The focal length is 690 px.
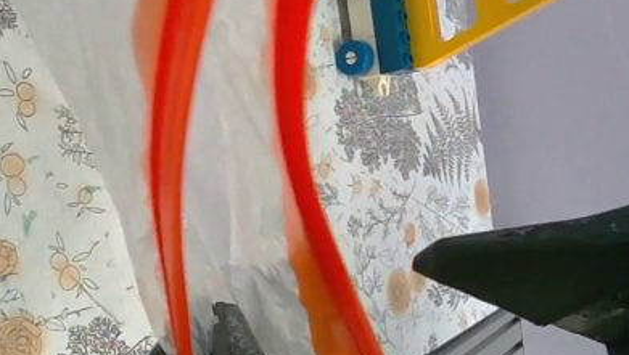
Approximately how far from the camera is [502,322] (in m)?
0.780

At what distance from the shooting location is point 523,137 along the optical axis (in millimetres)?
794

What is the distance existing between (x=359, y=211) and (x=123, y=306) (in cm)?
25.2

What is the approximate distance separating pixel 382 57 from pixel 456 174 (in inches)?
8.36

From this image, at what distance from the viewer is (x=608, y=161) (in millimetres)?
754

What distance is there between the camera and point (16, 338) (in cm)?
29.4

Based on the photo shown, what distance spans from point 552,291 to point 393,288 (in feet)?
1.281

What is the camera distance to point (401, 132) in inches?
24.90

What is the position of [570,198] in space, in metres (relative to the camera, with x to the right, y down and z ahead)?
(0.268, 0.024, 0.774)

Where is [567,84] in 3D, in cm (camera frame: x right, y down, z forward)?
(25.9, -9.5, 76.7)

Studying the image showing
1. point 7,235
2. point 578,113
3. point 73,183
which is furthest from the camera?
point 578,113

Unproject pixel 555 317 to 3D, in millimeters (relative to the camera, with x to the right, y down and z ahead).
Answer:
(70, 42, 211)

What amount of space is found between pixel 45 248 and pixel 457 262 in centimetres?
20.5

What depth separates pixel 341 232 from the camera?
531 millimetres

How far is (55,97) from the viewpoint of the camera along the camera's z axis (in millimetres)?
330

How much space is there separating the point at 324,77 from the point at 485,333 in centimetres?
35.6

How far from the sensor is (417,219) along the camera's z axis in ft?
2.095

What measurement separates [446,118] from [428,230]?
125mm

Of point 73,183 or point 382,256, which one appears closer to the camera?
point 73,183

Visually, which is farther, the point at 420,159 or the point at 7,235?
the point at 420,159

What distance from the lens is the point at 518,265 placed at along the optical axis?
19.3 centimetres

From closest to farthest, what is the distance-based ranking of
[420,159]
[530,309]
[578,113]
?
[530,309]
[420,159]
[578,113]
